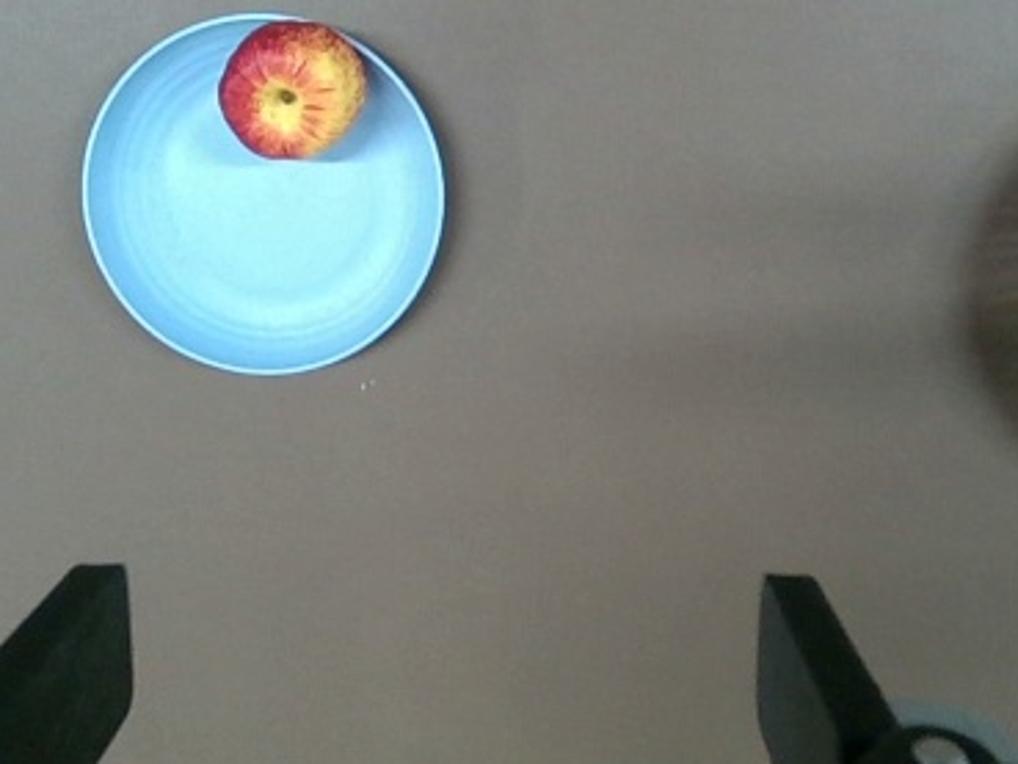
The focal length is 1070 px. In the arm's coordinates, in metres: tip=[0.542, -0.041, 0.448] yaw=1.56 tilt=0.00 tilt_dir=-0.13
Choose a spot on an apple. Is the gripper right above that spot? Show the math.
Apple: pixel (293, 84)
Going straight down, the gripper lands at: (497, 271)
Error right in the picture: about -0.097 m
Error up in the picture: about 0.105 m
Picture right, in the arm's axes = (cos(yaw), sin(yaw)) = (cos(1.56), sin(1.56)) = (0.011, 1.000)
Picture up, in the arm's axes = (-sin(yaw), cos(yaw)) = (-1.000, 0.011)
Move = error right * picture right + error up * picture up = -0.097 * (0.011, 1.000) + 0.105 * (-1.000, 0.011) = (-0.106, -0.096) m
Goal = tip + move = (0.542, -0.041) + (-0.106, -0.096) = (0.436, -0.137) m
Distance to move = sqrt((-0.106)^2 + (-0.096)^2) = 0.143 m
Lined up (within 0.02 m)? 0.143 >= 0.02, so no
